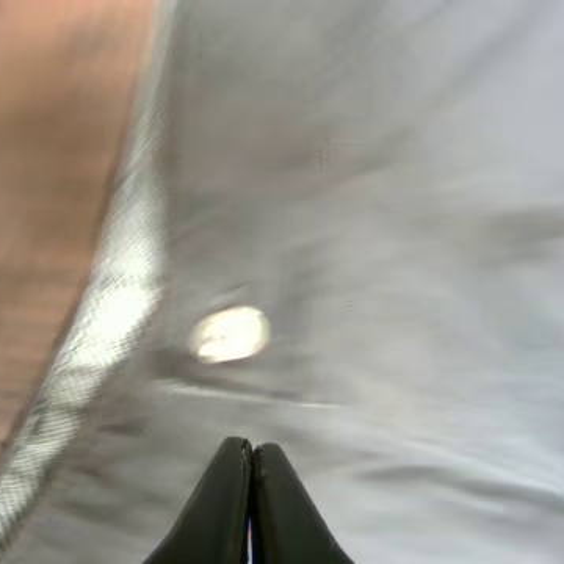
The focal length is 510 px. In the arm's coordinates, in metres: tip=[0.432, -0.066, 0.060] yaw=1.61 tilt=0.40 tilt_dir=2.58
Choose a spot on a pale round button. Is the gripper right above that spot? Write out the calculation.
Pale round button: pixel (229, 337)
Where the gripper would land: (201, 361)
Offset right in the picture: about 0.009 m
Offset up in the picture: about 0.008 m
Picture right, in the arm's axes = (cos(yaw), sin(yaw)) = (cos(1.61), sin(1.61)) = (-0.039, 0.999)
Picture up, in the arm's axes = (-sin(yaw), cos(yaw)) = (-0.999, -0.039)
Move = offset right * picture right + offset up * picture up = 0.009 * (-0.039, 0.999) + 0.008 * (-0.999, -0.039) = (-0.008, 0.009) m
Target = tip + move = (0.432, -0.066) + (-0.008, 0.009) = (0.424, -0.057) m
Length of the move = sqrt((-0.008)^2 + 0.009^2) = 0.012 m
Lined up (within 0.02 m)? 0.012 < 0.02, so yes
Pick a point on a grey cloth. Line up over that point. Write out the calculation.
Grey cloth: pixel (462, 165)
Where the gripper would land: (201, 361)
Offset right in the picture: about 0.090 m
Offset up in the picture: about 0.065 m
Picture right, in the arm's axes = (cos(yaw), sin(yaw)) = (cos(1.61), sin(1.61)) = (-0.039, 0.999)
Picture up, in the arm's axes = (-sin(yaw), cos(yaw)) = (-0.999, -0.039)
Move = offset right * picture right + offset up * picture up = 0.090 * (-0.039, 0.999) + 0.065 * (-0.999, -0.039) = (-0.068, 0.087) m
Target = tip + move = (0.432, -0.066) + (-0.068, 0.087) = (0.364, 0.021) m
Length of the move = sqrt((-0.068)^2 + 0.087^2) = 0.110 m
Lined up already (within 0.02 m)? 0.110 >= 0.02, so no
